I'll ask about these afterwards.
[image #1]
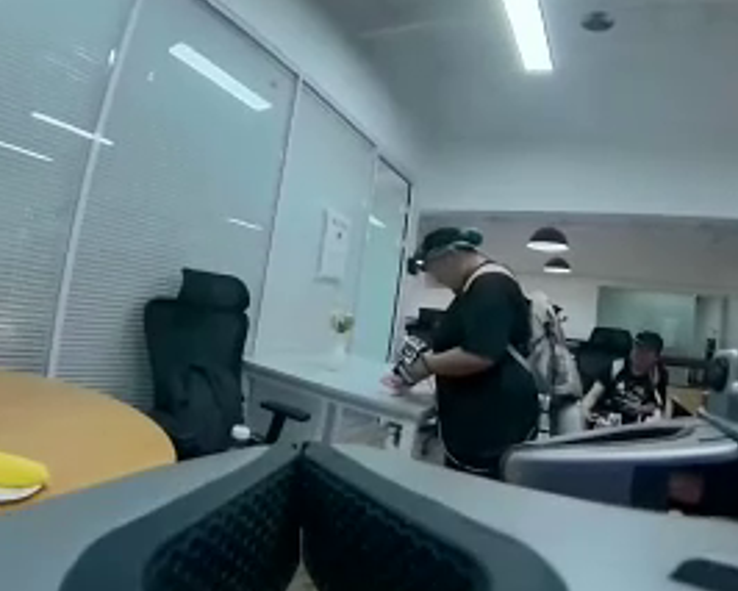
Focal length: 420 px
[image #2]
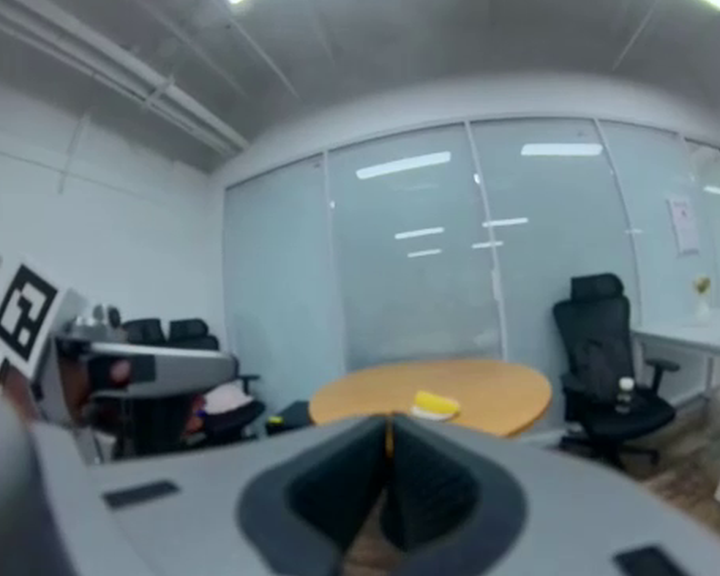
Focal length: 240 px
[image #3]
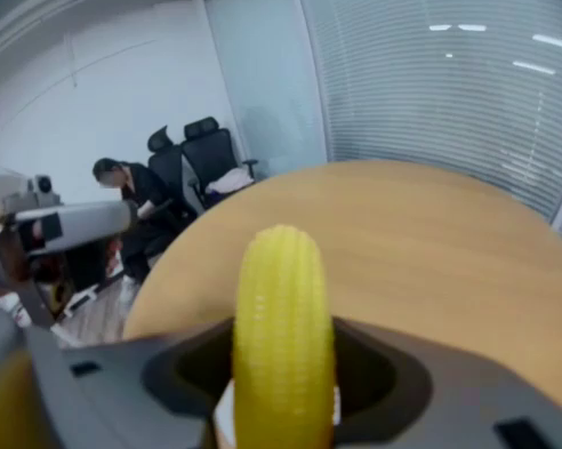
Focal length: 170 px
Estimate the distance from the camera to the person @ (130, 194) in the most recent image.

105 centimetres.

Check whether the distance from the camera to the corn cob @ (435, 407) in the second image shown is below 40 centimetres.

No.

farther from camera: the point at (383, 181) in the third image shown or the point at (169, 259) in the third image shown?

The point at (383, 181) in the third image shown.

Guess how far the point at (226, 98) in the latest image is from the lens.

144 centimetres.

